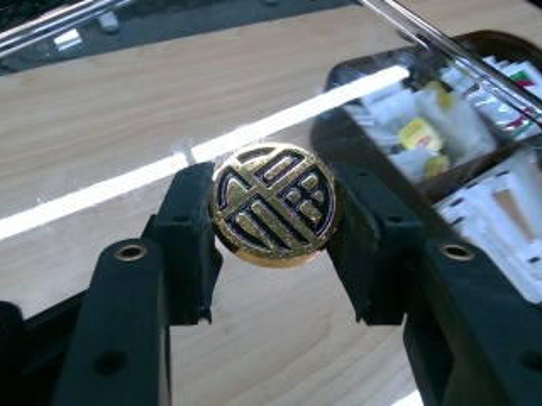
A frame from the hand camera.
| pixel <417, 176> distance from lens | 0.28 metres |
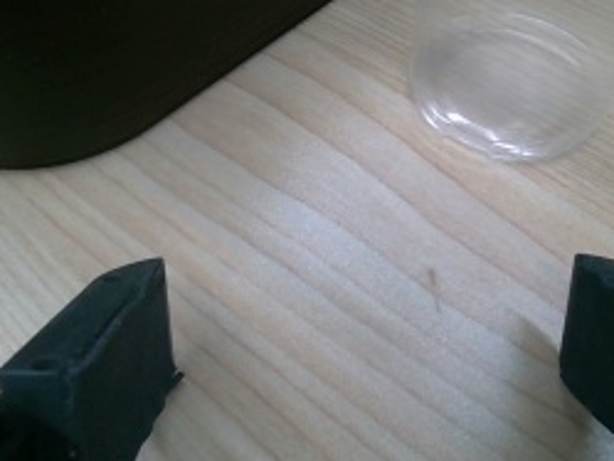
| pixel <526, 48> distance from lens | 0.10 metres |
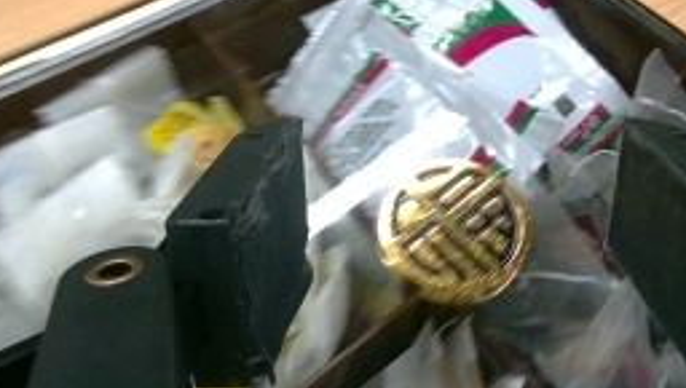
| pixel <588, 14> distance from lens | 0.21 metres |
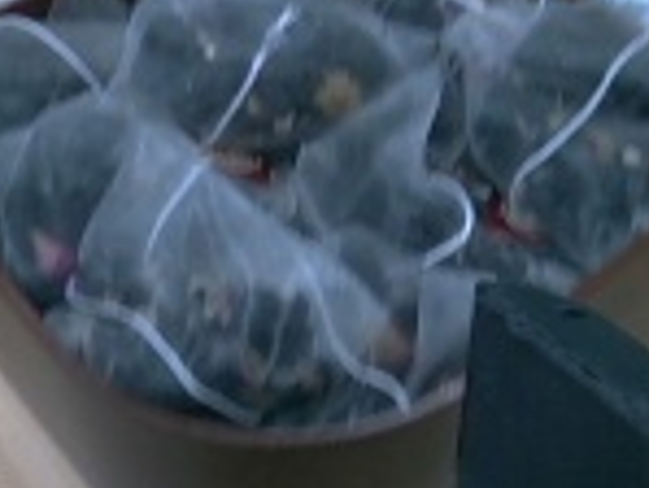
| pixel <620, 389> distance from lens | 0.08 metres |
